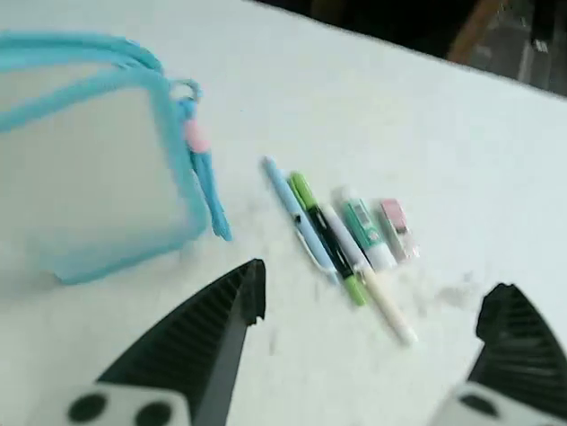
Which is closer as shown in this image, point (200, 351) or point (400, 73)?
point (200, 351)

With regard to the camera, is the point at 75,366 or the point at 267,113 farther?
the point at 267,113

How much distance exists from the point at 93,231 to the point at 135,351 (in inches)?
8.08

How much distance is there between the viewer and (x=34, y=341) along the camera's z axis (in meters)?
0.308

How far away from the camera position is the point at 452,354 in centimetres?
31.8

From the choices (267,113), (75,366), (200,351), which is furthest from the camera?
(267,113)

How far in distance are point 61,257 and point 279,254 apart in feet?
0.535

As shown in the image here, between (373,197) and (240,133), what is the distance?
0.476ft

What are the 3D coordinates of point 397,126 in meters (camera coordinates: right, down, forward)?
(0.119, -0.090, 0.418)

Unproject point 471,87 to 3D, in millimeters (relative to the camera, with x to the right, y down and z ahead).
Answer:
(210, -140, 448)

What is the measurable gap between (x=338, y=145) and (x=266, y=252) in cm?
13.5

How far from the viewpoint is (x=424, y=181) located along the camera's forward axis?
38.9cm

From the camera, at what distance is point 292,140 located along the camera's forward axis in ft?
1.324

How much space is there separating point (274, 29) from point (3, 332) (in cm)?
40.2

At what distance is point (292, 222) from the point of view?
0.363 m

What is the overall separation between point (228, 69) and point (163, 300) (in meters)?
0.257

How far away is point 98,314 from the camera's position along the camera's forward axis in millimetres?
320

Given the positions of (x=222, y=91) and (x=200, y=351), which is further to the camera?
(x=222, y=91)

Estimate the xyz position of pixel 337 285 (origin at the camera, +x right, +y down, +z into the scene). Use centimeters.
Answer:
(4.6, 6.1, 33.9)

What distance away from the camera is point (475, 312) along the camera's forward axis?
33.4 centimetres

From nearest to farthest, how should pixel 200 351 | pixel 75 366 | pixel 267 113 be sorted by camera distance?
pixel 200 351
pixel 75 366
pixel 267 113

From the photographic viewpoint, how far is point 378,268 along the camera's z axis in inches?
13.45

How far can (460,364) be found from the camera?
315mm
